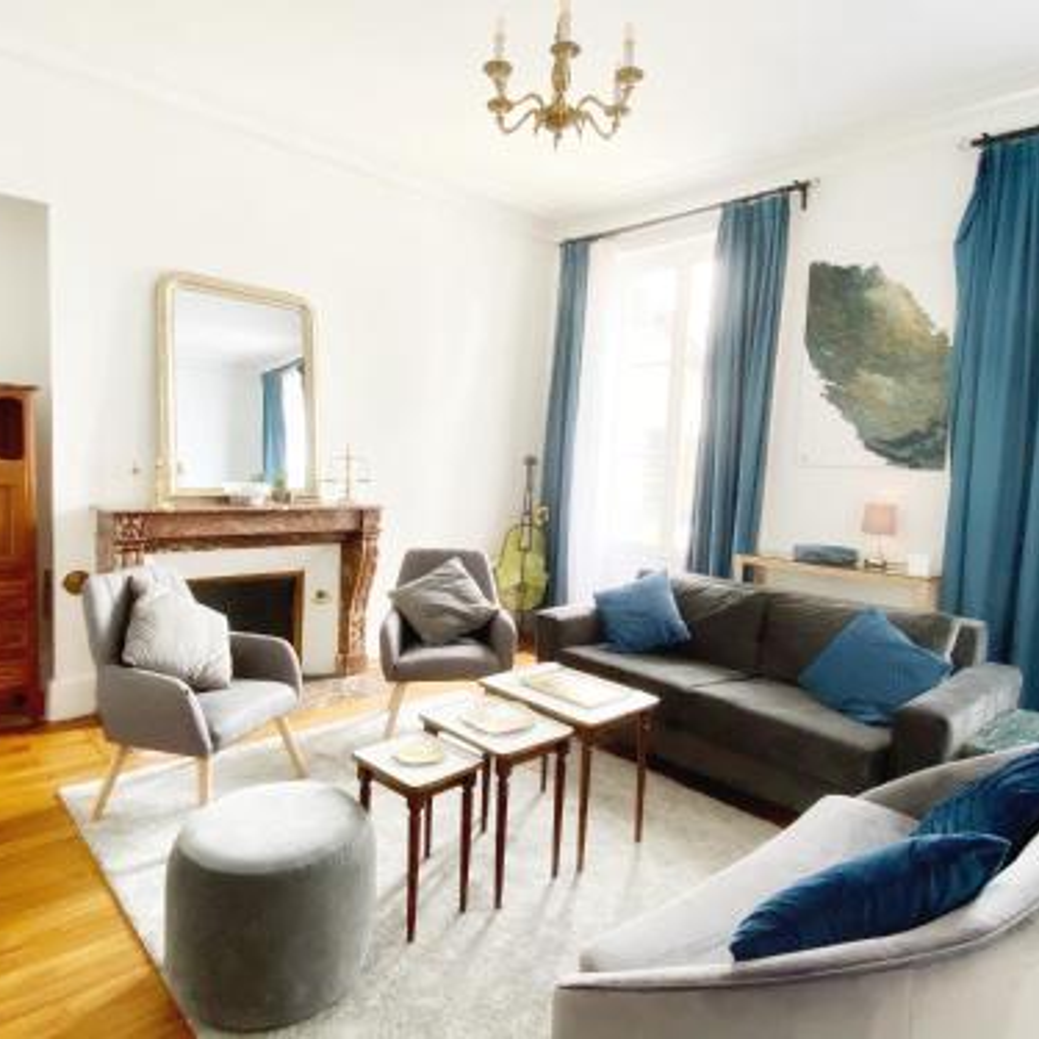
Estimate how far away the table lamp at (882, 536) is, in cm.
381.6
